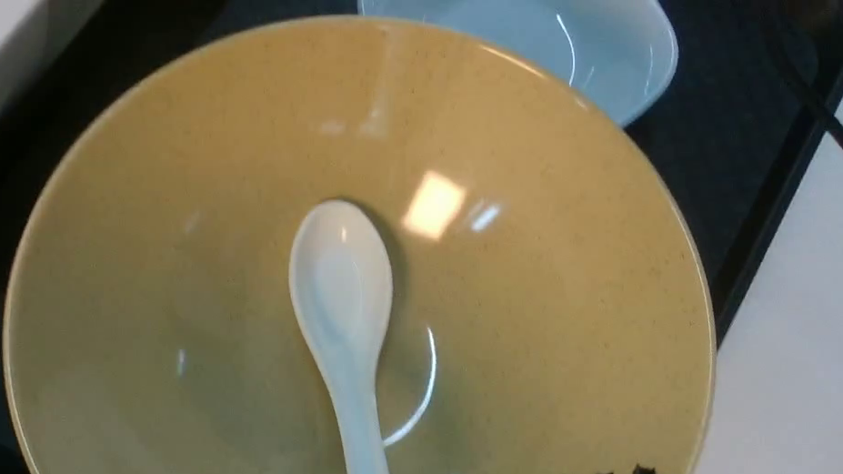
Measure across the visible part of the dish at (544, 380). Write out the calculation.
True size ≈ 21.6 cm
Edge pixels: (4, 332), (713, 338)
Apparent size = √((713 - 4)² + (338 - 332)²) = 709 px
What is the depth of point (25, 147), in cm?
35.8
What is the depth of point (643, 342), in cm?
26.6
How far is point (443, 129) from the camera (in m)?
0.314
